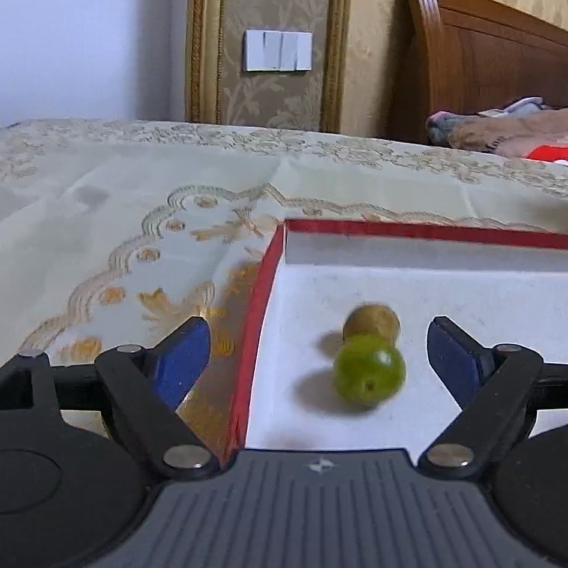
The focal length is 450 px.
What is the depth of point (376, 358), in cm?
19.6
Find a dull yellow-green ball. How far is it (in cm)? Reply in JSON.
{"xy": [372, 316], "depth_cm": 23.2}
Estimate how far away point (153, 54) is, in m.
0.870
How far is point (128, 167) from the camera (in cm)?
47.3
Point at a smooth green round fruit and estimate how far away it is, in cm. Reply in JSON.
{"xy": [369, 366], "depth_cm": 19.5}
